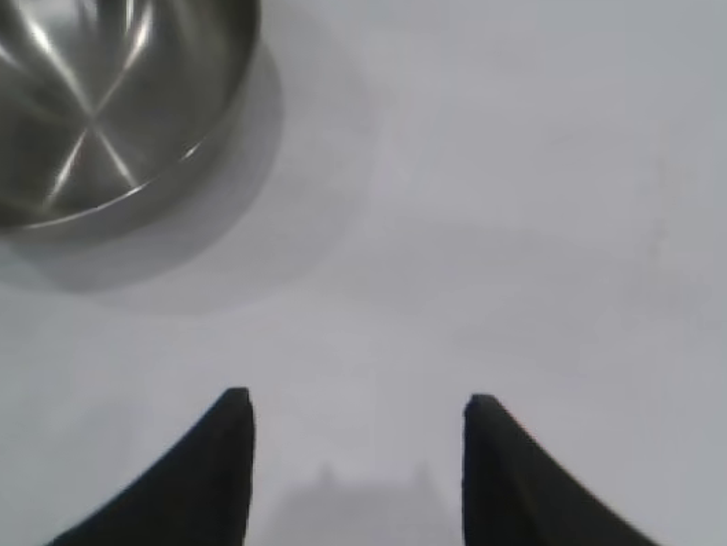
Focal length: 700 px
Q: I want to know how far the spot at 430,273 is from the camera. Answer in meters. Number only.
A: 0.352
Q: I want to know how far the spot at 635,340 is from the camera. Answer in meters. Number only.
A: 0.337
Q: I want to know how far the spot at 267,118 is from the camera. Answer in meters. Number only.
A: 0.388
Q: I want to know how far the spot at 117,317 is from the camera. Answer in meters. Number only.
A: 0.349
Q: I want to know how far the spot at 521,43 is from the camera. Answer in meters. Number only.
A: 0.401
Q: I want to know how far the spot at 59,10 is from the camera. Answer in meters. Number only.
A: 0.396
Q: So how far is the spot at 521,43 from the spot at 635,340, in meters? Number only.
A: 0.180
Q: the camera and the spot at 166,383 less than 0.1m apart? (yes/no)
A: No
